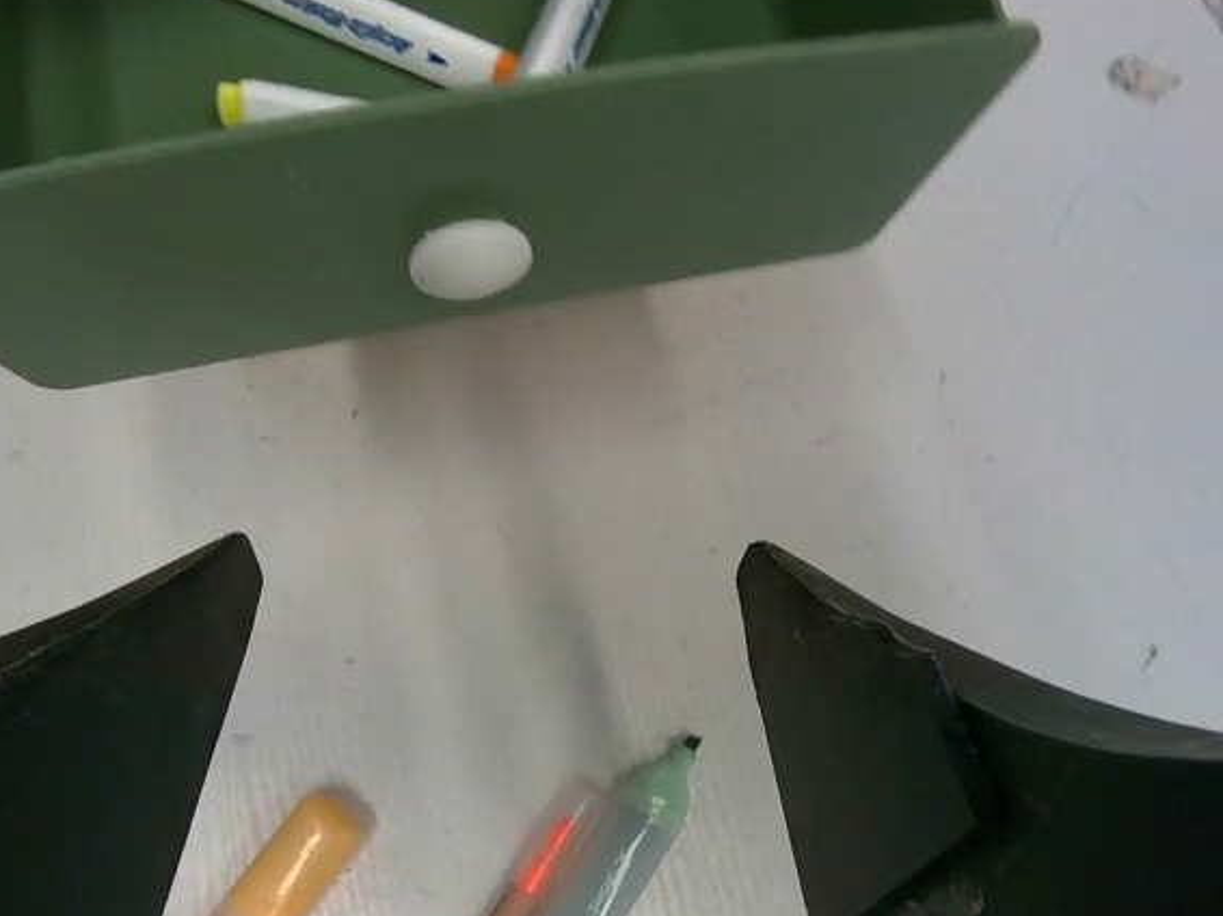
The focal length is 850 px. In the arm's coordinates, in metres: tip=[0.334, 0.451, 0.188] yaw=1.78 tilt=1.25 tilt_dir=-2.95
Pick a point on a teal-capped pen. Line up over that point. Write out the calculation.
Teal-capped pen: pixel (619, 865)
Going straight down, the gripper lands at: (502, 673)
Gap right in the picture ≈ 0.040 m
Gap up in the picture ≈ -0.063 m
Picture right, in the arm's axes = (cos(yaw), sin(yaw)) = (cos(1.78), sin(1.78)) = (-0.208, 0.978)
Picture up, in the arm's axes = (-sin(yaw), cos(yaw)) = (-0.978, -0.208)
Move = gap right × picture right + gap up × picture up = 0.040 × (-0.208, 0.978) + (-0.063) × (-0.978, -0.208) = (0.053, 0.052) m
New position = tip + move = (0.334, 0.451) + (0.053, 0.052) = (0.387, 0.503) m
Length of the move = √(0.053² + 0.052²) = 0.074 m
Lined up to begin with (within 0.02 m)? 0.074 ≥ 0.02, so no
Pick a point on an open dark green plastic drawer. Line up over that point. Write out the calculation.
Open dark green plastic drawer: pixel (705, 173)
Going straight down, the gripper lands at: (502, 673)
Gap right in the picture ≈ 0.036 m
Gap up in the picture ≈ 0.062 m
Picture right, in the arm's axes = (cos(yaw), sin(yaw)) = (cos(1.78), sin(1.78)) = (-0.208, 0.978)
Picture up, in the arm's axes = (-sin(yaw), cos(yaw)) = (-0.978, -0.208)
Move = gap right × picture right + gap up × picture up = 0.036 × (-0.208, 0.978) + 0.062 × (-0.978, -0.208) = (-0.068, 0.022) m
New position = tip + move = (0.334, 0.451) + (-0.068, 0.022) = (0.266, 0.473) m
Length of the move = √((-0.068)² + 0.022²) = 0.071 m
Lined up to begin with (within 0.02 m)? 0.071 ≥ 0.02, so no
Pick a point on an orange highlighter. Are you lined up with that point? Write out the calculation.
Orange highlighter: pixel (273, 888)
Going straight down, the gripper lands at: (502, 673)
Gap right in the picture ≈ -0.071 m
Gap up in the picture ≈ -0.069 m
Picture right, in the arm's axes = (cos(yaw), sin(yaw)) = (cos(1.78), sin(1.78)) = (-0.208, 0.978)
Picture up, in the arm's axes = (-sin(yaw), cos(yaw)) = (-0.978, -0.208)
Move = gap right × picture right + gap up × picture up = -0.071 × (-0.208, 0.978) + (-0.069) × (-0.978, -0.208) = (0.082, -0.055) m
New position = tip + move = (0.334, 0.451) + (0.082, -0.055) = (0.416, 0.396) m
Length of the move = √(0.082² + (-0.055)²) = 0.099 m
Lined up (within 0.02 m)? 0.099 ≥ 0.02, so no
